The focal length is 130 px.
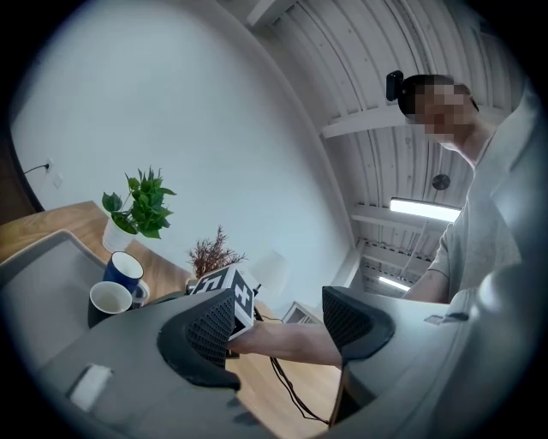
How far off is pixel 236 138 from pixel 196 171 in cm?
47.1

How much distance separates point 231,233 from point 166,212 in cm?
79.8

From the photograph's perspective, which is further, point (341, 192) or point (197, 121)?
point (341, 192)

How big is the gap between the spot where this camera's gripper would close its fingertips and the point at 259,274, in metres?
0.518

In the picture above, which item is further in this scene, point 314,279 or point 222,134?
point 314,279

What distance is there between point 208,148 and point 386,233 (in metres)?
3.395

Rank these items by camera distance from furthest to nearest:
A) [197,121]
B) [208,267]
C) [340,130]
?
[340,130]
[197,121]
[208,267]

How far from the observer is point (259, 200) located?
1.279m

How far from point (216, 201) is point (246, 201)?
0.280 meters

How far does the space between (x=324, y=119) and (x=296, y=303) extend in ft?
9.272

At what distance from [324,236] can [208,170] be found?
6.181ft

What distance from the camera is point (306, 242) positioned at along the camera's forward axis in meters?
1.803

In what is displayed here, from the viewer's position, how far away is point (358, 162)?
1776 millimetres

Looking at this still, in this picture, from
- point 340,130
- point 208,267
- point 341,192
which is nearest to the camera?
point 208,267

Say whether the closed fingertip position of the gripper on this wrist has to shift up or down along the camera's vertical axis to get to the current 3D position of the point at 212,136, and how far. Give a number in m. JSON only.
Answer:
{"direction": "up", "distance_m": 0.749}

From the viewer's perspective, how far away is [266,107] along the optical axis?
3.684 feet

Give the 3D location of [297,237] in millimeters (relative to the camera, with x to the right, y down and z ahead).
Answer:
(277, 230, 1678)

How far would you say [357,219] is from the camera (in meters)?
2.402

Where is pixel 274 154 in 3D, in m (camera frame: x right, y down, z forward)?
(-0.022, -0.692, 1.290)

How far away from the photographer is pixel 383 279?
287.7 cm

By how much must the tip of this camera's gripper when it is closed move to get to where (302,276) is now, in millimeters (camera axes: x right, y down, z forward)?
(397, 829, 1778)

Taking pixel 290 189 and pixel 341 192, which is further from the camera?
pixel 341 192

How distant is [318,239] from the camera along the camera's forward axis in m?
1.964

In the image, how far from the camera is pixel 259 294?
4.781 ft

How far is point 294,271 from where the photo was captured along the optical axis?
1.766 m

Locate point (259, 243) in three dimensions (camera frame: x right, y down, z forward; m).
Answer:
(-0.186, 0.258, 1.350)

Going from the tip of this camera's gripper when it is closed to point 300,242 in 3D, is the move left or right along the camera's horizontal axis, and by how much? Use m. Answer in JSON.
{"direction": "right", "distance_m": 0.327}
